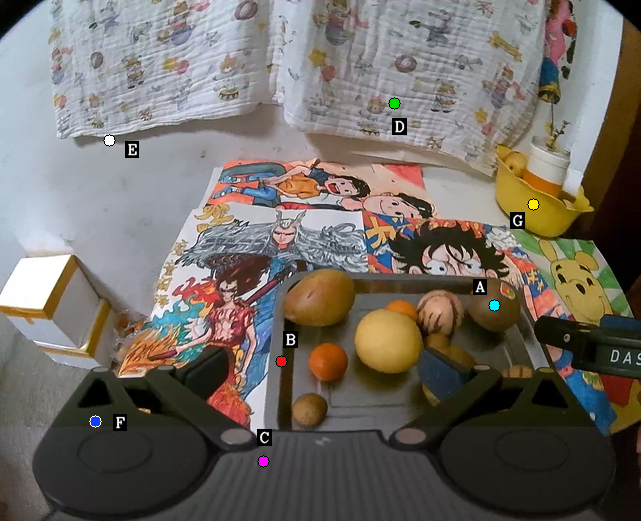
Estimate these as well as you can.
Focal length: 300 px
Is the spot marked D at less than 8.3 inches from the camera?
No

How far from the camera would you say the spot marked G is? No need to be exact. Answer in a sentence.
Looking through the camera, the spot marked G is about 15 inches away.

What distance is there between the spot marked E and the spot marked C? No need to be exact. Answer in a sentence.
The estimated distance from the spot marked C to the spot marked E is 27 inches.

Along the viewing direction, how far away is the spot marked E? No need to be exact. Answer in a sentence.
The distance from the camera to the spot marked E comes out to 18 inches.

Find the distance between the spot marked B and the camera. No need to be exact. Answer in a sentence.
The depth at the spot marked B is 10 inches.

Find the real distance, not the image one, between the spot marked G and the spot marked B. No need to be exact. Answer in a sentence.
Measured point to point, the spot marked G and the spot marked B are 18 inches apart.

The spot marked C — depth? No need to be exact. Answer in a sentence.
Measured from the camera, the spot marked C is 2 inches away.

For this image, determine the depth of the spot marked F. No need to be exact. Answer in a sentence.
In camera coordinates, the spot marked F has a depth of 2 inches.

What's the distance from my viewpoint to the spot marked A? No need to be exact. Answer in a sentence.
The image puts the spot marked A at a depth of 11 inches.

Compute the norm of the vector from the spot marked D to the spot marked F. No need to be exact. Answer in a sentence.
The real-world distance between the spot marked D and the spot marked F is approximately 21 inches.

